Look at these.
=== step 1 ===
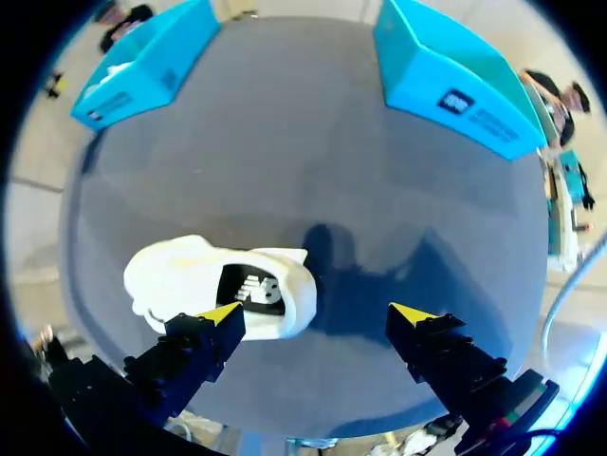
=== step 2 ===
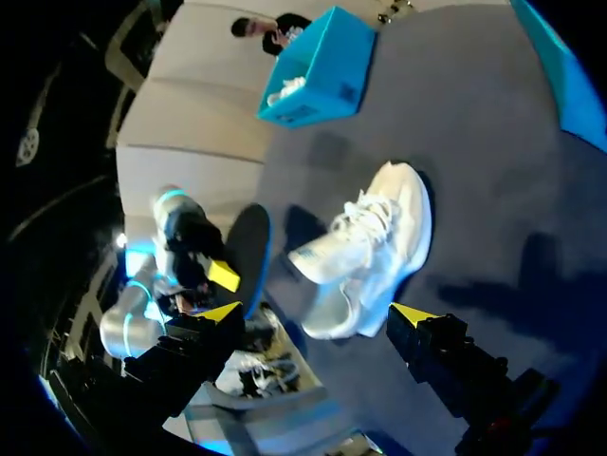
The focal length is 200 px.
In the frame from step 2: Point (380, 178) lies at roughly 25.6 cm from the camera.
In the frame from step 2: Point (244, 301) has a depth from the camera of 20.3 cm.
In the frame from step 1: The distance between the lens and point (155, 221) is 24.6 cm.
